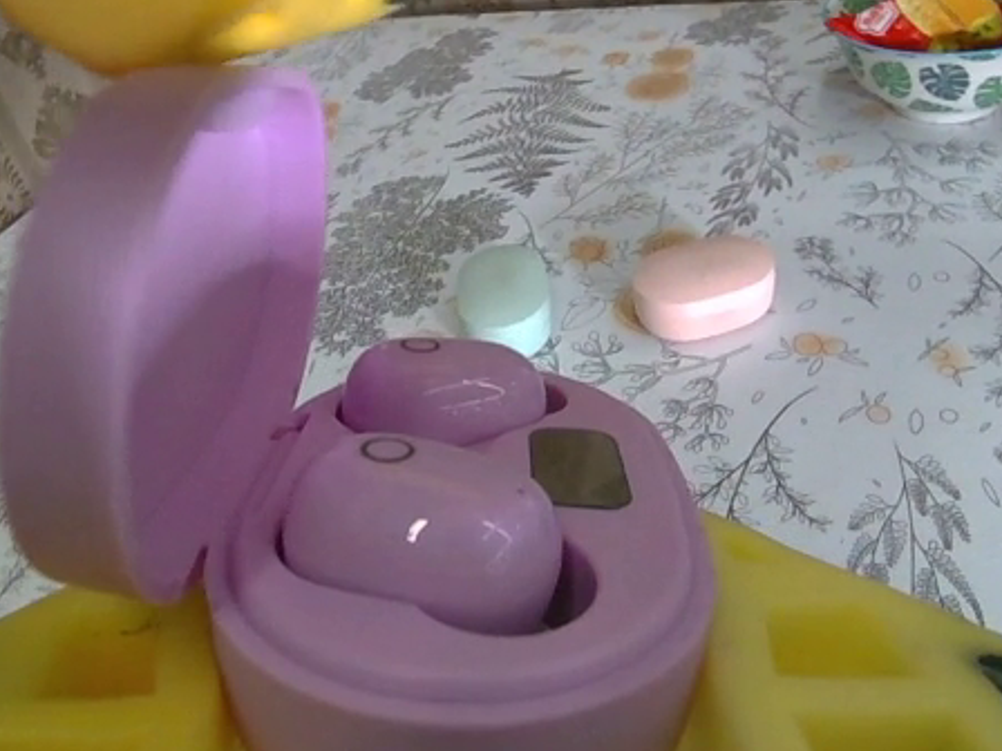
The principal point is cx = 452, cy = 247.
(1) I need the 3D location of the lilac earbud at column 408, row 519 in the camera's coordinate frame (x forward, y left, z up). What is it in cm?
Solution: (6.0, 0.3, -1.9)
